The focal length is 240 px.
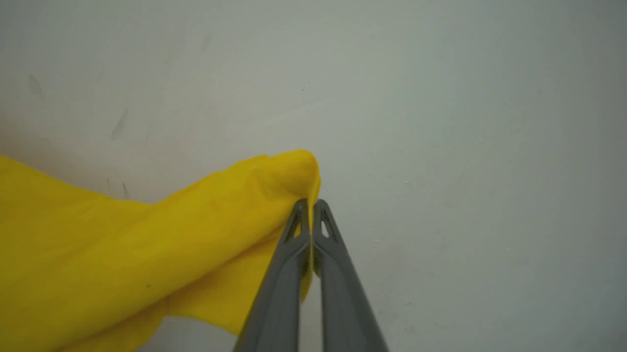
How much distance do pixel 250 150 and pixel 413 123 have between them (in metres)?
0.12

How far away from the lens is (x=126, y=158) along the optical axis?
181 millimetres

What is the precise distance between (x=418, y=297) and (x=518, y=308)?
0.11 m

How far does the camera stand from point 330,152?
0.582ft

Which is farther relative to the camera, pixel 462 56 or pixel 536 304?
pixel 536 304

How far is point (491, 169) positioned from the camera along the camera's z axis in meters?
0.19

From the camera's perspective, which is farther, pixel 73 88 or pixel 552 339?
pixel 552 339

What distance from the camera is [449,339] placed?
263mm

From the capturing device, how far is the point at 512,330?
0.26m

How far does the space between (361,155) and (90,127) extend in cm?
20.0

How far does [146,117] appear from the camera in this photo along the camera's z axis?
0.552 feet

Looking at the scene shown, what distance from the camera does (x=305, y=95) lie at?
16.2cm

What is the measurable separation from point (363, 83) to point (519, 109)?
0.403ft

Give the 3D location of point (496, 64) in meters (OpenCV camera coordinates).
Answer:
(0.137, -0.081, 0.173)

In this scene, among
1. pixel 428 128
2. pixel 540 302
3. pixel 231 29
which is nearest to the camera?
pixel 231 29

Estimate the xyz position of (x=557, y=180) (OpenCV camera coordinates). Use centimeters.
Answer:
(19.9, 0.5, 18.7)

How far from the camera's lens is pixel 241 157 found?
178mm
